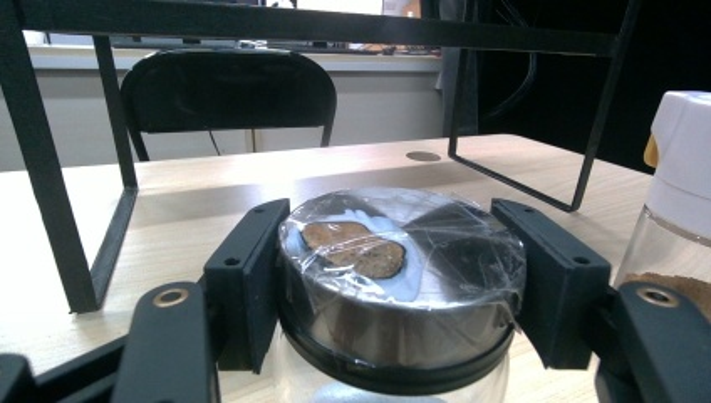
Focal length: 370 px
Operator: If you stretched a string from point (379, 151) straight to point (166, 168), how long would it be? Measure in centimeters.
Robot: 31.6 centimeters
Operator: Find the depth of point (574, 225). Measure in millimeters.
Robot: 376 millimeters
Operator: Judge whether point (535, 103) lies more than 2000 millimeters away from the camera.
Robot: No
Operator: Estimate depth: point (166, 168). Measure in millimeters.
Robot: 488 millimeters
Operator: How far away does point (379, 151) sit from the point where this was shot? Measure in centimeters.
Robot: 59.8 centimeters
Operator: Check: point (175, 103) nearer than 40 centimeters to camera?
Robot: No
